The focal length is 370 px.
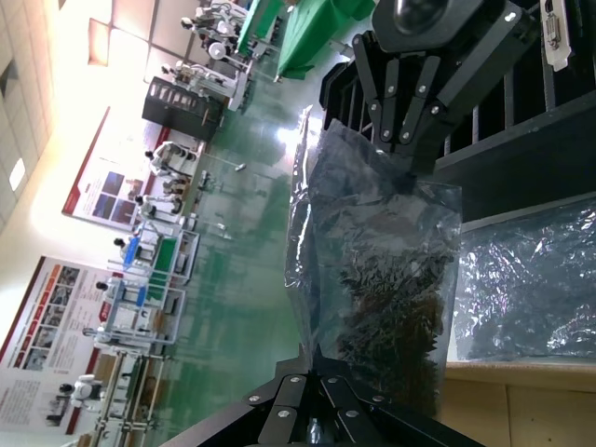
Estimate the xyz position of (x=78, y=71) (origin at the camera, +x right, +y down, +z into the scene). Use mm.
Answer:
(-4184, -2903, 6979)

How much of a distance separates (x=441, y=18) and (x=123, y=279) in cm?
679.3

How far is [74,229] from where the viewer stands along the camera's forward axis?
261.55 inches

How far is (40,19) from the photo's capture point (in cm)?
540.8

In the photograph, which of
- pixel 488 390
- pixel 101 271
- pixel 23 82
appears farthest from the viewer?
pixel 101 271

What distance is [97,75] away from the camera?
23.748 ft

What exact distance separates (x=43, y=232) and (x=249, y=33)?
5027 mm

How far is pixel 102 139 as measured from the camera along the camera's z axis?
707.4 cm

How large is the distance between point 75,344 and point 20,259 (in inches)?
69.09

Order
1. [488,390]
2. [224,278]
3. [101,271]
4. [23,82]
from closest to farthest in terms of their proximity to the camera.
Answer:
[488,390]
[224,278]
[23,82]
[101,271]

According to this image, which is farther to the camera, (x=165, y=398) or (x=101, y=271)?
(x=101, y=271)

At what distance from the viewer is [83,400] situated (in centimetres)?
571.7

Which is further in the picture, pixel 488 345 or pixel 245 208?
pixel 245 208

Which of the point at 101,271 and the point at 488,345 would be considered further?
the point at 101,271

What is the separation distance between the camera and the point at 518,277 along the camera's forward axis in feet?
1.39

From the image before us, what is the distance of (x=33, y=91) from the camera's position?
226.98 inches

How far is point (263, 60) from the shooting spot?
6.21 meters

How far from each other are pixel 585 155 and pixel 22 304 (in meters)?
7.74

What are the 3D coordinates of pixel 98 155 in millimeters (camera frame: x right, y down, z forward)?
(-3801, -1265, 6994)

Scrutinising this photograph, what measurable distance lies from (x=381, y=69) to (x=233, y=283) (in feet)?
13.26

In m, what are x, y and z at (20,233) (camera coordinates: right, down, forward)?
(-4.807, 0.204, 6.328)

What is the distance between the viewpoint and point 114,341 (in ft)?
19.13

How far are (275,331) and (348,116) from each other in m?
2.40
